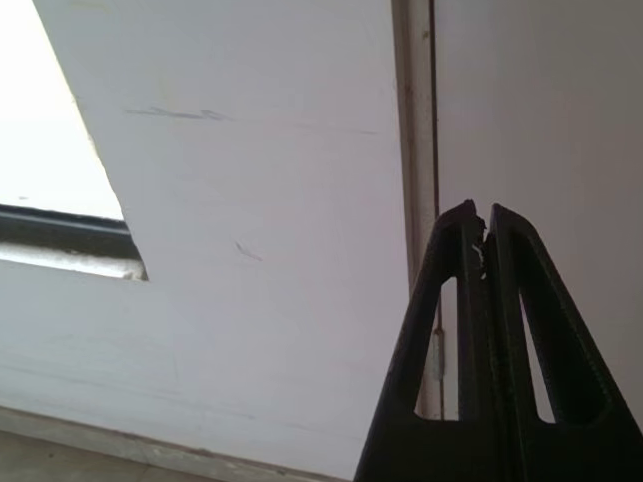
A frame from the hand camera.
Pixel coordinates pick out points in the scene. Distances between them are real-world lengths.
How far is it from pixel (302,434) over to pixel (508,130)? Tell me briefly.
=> That's roughly 68.2 centimetres.
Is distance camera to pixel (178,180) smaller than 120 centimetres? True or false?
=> True.
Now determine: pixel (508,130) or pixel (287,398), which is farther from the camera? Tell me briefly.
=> I'd go with pixel (287,398).
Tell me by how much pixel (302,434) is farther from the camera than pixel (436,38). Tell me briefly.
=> Depth difference is 49.7 centimetres.
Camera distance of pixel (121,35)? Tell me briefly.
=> The depth is 72.1 centimetres.
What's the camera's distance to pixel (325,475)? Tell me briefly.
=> It's about 120.1 centimetres away.
